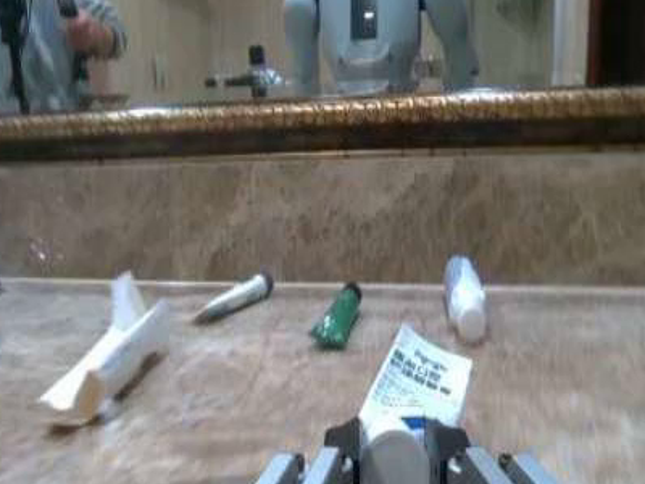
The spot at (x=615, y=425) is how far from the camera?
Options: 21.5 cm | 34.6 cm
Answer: 34.6 cm
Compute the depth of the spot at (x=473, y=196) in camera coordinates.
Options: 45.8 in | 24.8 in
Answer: 24.8 in
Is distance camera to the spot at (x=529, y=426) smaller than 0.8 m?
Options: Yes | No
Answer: Yes
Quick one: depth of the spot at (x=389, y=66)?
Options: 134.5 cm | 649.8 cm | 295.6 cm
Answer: 134.5 cm
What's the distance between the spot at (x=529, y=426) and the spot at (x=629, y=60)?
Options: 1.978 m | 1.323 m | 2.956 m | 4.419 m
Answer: 1.323 m
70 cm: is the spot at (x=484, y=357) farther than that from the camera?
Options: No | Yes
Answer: No
